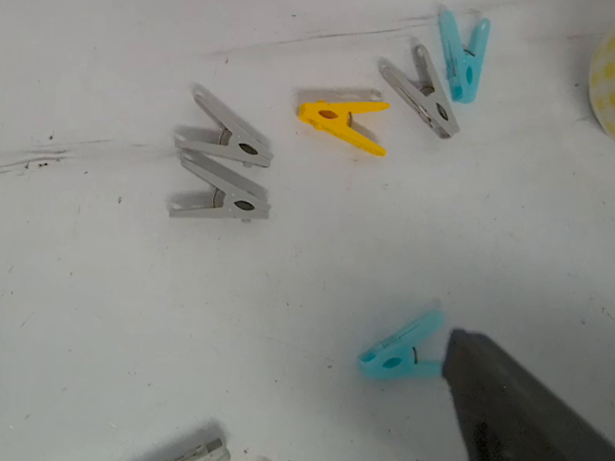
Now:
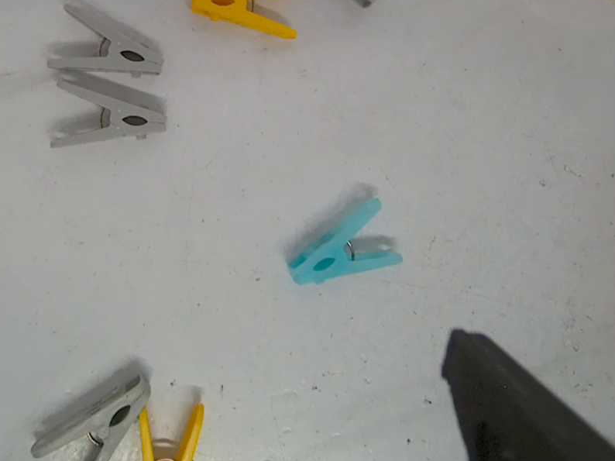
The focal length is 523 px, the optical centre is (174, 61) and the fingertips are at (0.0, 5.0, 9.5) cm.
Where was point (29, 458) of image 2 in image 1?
out of view
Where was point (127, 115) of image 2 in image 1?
[238, 200]
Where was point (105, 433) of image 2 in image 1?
out of view
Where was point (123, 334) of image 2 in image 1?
[208, 397]
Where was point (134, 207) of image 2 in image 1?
[231, 282]
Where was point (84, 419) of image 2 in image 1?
out of view
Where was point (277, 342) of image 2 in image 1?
[341, 428]
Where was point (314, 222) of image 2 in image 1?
[383, 322]
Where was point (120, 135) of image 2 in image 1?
[228, 216]
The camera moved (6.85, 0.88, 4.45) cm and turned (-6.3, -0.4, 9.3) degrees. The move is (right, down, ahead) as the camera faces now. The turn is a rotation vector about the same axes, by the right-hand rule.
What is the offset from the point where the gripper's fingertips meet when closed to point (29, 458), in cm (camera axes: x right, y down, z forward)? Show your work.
Match in image 1: out of view, so can't triangulate
Estimated depth ≈ 23.7 cm
Right of the camera ≈ -6.6 cm
Down from the camera ≈ 16.9 cm
Offset = (right, down, depth) − fingertips = (-6.6, 16.9, 23.7) − (0.0, 5.0, 9.5) = (-6.6, 11.9, 14.2) cm
Would closing now pinch that exact spot? no
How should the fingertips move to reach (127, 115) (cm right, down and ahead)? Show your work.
Match in image 1: (238, 200)
Lens distortion: small
With the camera's turn undone = (238, 200) rotated by (6.3, 0.4, -9.3) degrees = (257, 128)
Shift in x = 257 − 127 = 130 px
Pixels from centre = 257 − 174 = 83 px
Depth = (focal length × move right − pixels from centre × move ahead) / shift = (523 × 6.85 − 83 × 4.45) / 130 = (3582.55 − 369.35) / 130 = 3213.2 / 130 = 24.7 cm
Right of the camera ≈ -2.2 cm
Down from the camera ≈ 2.4 cm
Offset = (right, down, depth) − fingertips = (-2.2, 2.4, 24.7) − (0.0, 5.0, 9.5) = (-2.2, -2.6, 15.2) cm
Would closing now pinch that exact spot? no
